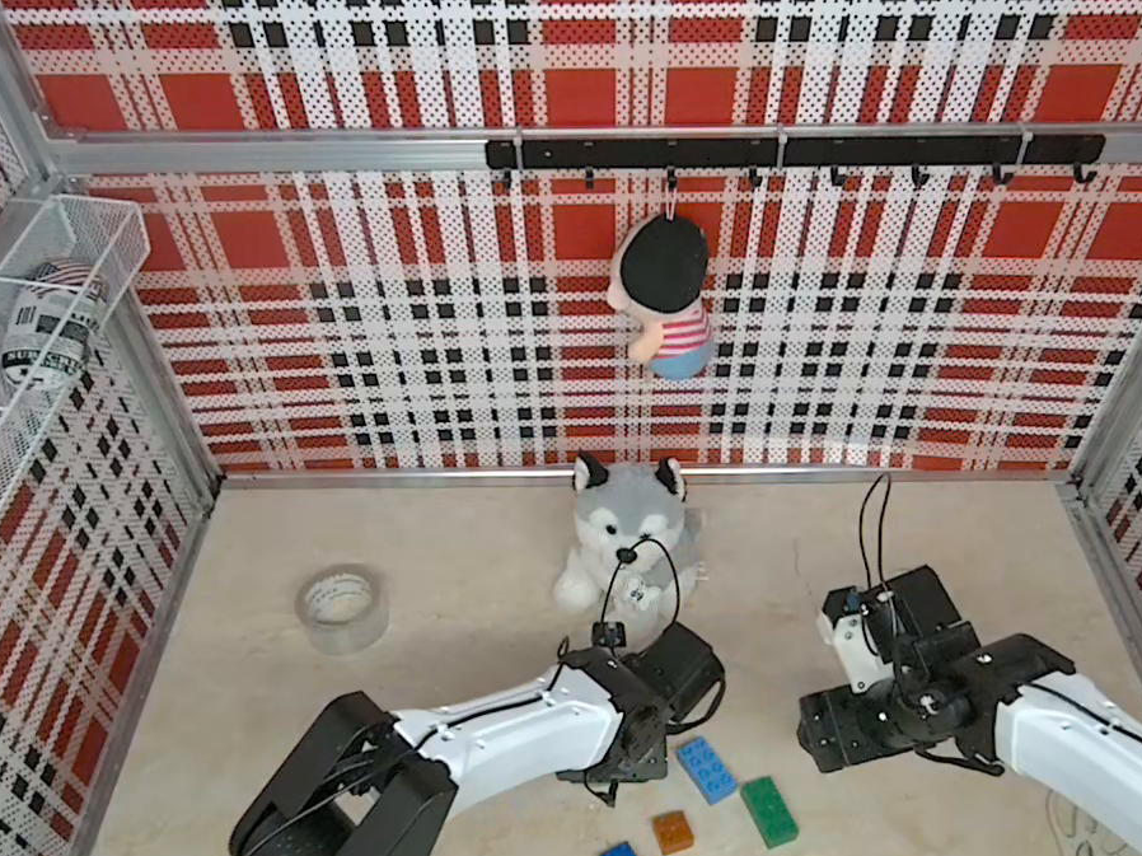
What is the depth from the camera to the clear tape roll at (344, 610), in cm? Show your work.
Edges: (309, 575), (379, 644)
Real size: about 11.7 cm
Apparent size = sqrt((379 - 309)^2 + (644 - 575)^2) = 98 px
Focal length: about 930 px
Distance from the camera = focal length * real size / apparent size = 930 * 11.7 / 98 = 111.0 cm
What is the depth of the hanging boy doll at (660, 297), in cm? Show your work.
Edges: (660, 215), (660, 379)
Real size: about 16.9 cm
Apparent size = 379 - 215 = 164 px
Distance from the camera = focal length * real size / apparent size = 930 * 16.9 / 164 = 95.8 cm
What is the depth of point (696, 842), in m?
0.918
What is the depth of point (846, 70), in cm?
87.5
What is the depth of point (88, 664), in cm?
101.4
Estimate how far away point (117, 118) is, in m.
0.904
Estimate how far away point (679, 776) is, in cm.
96.3
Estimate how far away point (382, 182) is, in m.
0.963
